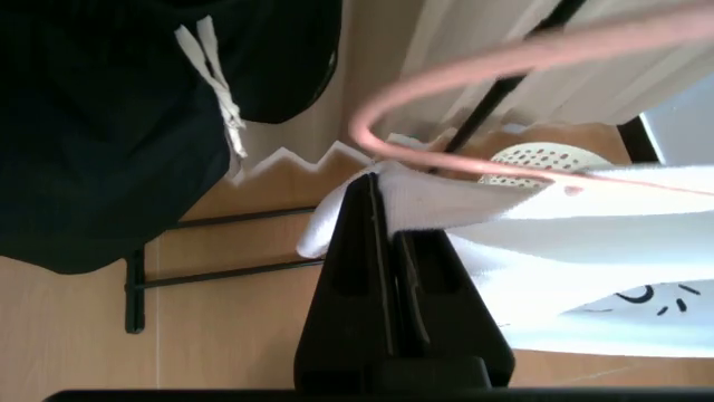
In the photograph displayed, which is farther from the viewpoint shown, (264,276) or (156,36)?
(264,276)

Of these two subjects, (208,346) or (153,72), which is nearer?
(153,72)

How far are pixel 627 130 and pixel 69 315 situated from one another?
1890 millimetres

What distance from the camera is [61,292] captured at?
37.71 inches

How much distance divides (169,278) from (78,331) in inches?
9.78

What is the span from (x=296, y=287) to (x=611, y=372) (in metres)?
0.940

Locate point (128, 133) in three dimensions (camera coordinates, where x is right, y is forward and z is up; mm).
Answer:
(-166, 266, 50)

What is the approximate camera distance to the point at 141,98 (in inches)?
9.91

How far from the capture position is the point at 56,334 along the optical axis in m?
0.921

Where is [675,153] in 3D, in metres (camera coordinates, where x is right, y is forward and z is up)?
(1.046, 1.151, 0.151)

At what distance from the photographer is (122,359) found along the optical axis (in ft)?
3.016

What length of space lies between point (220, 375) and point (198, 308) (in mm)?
188

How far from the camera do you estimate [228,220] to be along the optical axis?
1076 millimetres

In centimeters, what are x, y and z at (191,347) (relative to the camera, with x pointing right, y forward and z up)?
(-42.9, 95.0, -39.2)

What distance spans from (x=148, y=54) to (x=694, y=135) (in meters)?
1.460

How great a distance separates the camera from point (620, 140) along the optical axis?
4.309 ft

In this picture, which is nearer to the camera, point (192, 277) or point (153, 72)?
point (153, 72)

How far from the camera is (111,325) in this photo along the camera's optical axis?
946mm

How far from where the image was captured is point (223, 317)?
99.0 cm

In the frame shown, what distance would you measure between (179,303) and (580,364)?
1.150 m

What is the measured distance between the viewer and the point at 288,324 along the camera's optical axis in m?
1.001
